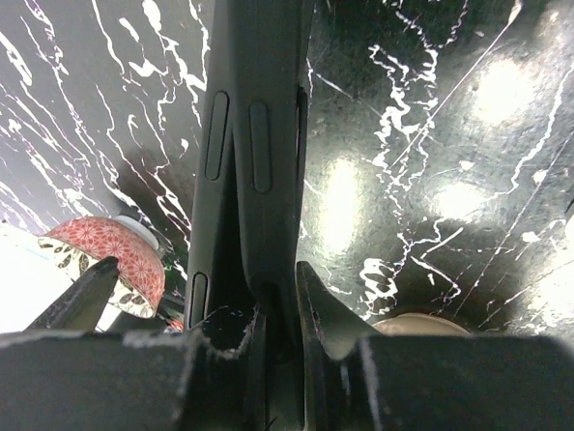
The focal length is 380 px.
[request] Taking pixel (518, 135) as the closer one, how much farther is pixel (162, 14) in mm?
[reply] 28 millimetres
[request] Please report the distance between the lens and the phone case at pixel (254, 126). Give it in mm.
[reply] 71 millimetres
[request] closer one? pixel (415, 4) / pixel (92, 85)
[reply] Pixel (415, 4)
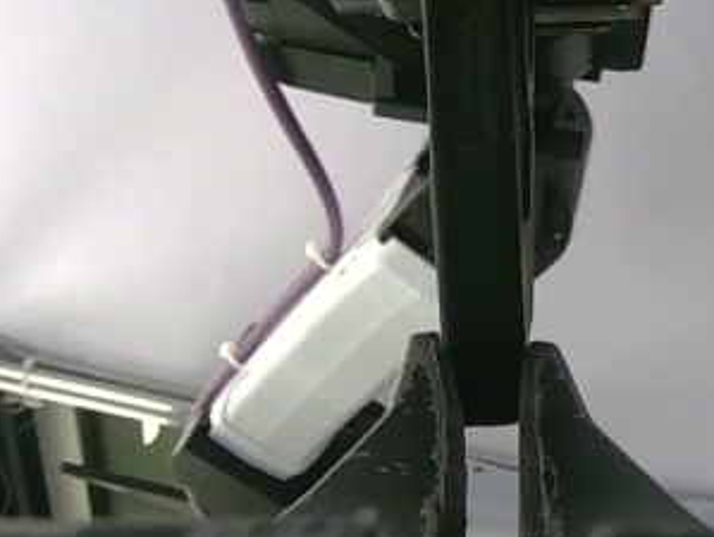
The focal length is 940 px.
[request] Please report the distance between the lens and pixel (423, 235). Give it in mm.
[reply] 362 millimetres
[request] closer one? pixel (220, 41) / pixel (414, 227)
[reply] Pixel (414, 227)
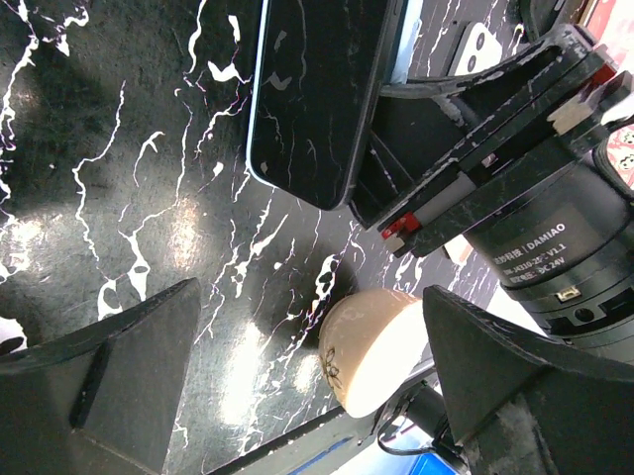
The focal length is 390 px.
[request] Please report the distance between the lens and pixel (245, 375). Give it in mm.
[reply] 301 millimetres
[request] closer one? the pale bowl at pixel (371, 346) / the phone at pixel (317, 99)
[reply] The phone
